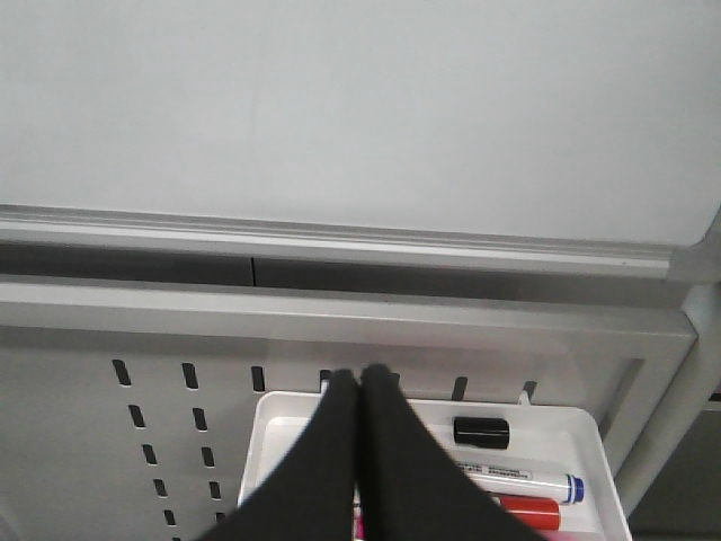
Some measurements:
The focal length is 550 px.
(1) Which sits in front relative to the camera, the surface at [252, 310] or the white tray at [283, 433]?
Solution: surface at [252, 310]
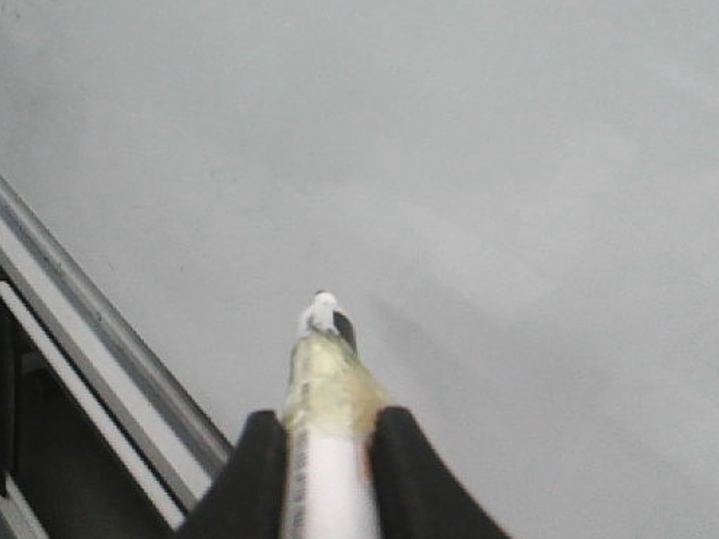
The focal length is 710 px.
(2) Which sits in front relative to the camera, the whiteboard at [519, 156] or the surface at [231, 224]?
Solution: whiteboard at [519, 156]
